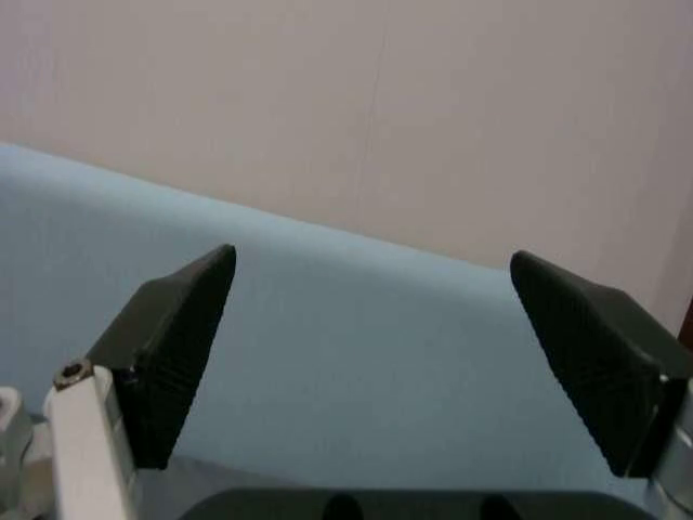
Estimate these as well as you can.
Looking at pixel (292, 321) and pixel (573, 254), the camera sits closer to pixel (292, 321).
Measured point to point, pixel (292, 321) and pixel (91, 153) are 48.0 centimetres apart.
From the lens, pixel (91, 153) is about 70.2 centimetres away.
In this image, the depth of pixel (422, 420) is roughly 71.9 centimetres.
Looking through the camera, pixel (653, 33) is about 71.5 centimetres away.
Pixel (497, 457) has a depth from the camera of 73.3 centimetres.
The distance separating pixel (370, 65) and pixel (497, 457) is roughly 66.0 centimetres.
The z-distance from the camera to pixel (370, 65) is 70.0 centimetres.
